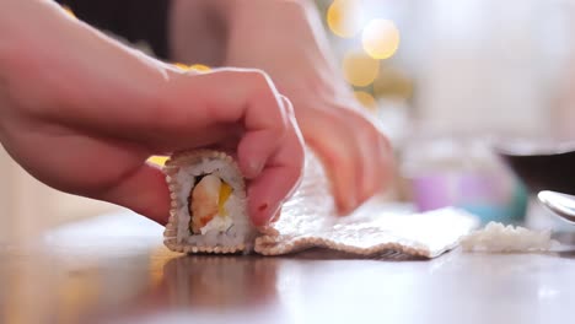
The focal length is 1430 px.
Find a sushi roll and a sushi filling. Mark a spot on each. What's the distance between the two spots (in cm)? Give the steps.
Sushi roll: at (207, 204), depth ≈ 63.2 cm
Sushi filling: at (209, 205), depth ≈ 63.2 cm
Offset in the image plane ≈ 0.1 cm
Depth offset = 63.2 - 63.2 = 0.0 cm
Straight-line distance = √(offset in the image plane² + depth offset²) = √(0.1² + 0.0²) = 0.1 cm
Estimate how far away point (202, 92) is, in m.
0.59
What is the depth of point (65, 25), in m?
0.57
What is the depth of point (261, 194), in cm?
61.8
